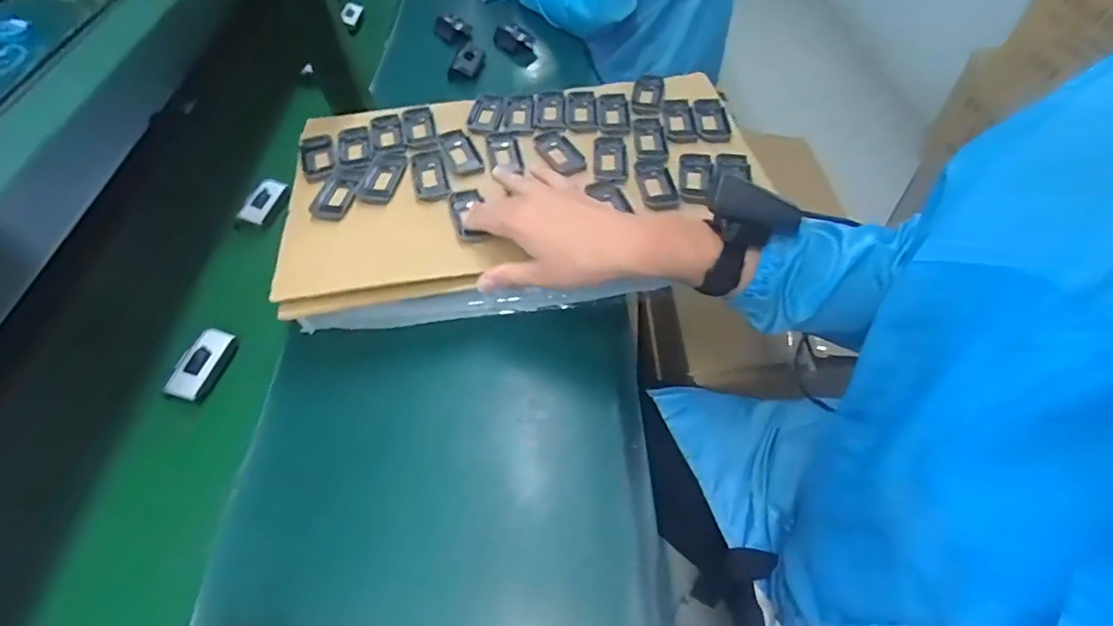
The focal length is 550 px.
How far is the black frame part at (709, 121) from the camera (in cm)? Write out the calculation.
Edges: (711, 98), (711, 142)
Physical size ≈ 5.2 cm
Apparent size = 142 - 98 = 44 px
Distance from the camera = focal length × physical size / apparent size = 550 × 5.2 / 44 = 65.0 cm
